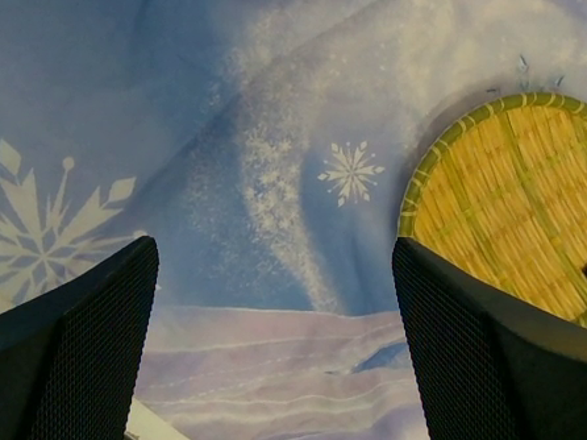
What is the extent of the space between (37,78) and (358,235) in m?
0.21

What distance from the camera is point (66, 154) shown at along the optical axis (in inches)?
10.89

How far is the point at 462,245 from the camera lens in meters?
0.35

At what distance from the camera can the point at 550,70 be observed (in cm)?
34.4

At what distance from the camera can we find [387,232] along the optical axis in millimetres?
343

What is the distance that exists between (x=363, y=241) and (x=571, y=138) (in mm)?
159

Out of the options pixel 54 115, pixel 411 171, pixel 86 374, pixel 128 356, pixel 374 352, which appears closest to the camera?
pixel 86 374

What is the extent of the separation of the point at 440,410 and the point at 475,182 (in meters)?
0.25

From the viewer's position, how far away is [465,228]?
34.7cm

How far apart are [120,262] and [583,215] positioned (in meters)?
0.35

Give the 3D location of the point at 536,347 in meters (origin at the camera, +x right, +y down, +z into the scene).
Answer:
(0.035, 0.018, 0.076)

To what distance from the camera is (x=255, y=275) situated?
12.82 inches

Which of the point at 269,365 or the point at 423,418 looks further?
the point at 423,418

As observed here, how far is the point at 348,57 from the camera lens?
0.30 metres

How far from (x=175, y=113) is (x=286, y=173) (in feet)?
0.24

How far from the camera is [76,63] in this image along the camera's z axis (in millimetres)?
266

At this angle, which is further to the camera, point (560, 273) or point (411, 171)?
point (560, 273)

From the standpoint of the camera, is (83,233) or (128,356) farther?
(83,233)

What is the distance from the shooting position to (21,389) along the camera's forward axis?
0.07 m

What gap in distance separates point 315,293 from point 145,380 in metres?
0.12

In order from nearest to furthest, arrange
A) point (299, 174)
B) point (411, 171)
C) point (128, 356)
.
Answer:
1. point (128, 356)
2. point (299, 174)
3. point (411, 171)

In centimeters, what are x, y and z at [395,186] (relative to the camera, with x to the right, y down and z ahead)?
(6.6, -2.2, 33.6)

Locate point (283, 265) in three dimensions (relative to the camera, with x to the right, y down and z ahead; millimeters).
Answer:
(-6, 28, 329)
